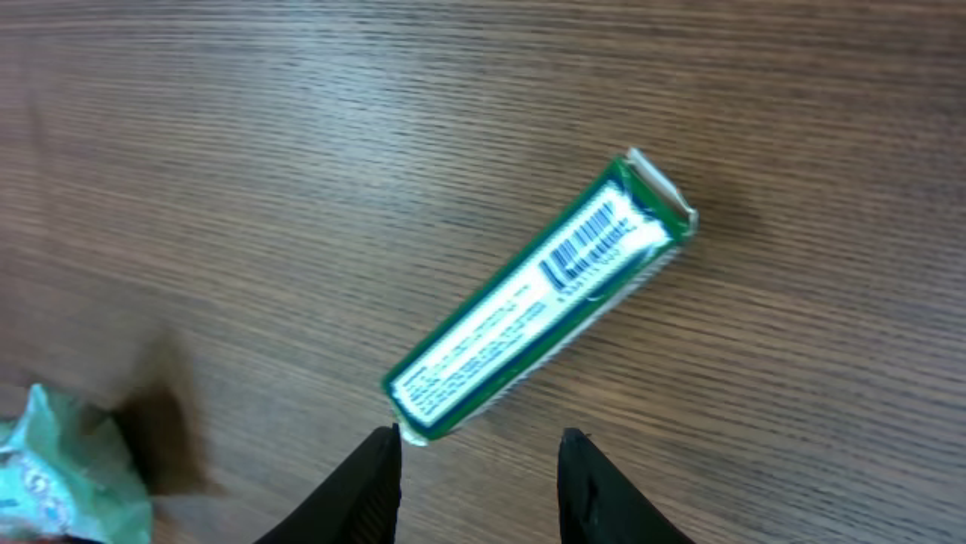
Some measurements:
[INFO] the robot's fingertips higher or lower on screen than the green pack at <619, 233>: Lower.
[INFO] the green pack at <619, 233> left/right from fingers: 3 centimeters right.
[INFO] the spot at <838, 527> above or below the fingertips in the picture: Below.
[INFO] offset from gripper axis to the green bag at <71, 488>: 17 centimeters left, then 9 centimeters down.
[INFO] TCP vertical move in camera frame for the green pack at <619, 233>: Up.
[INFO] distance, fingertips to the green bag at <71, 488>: 21 centimeters.
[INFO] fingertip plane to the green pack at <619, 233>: 3 centimeters.
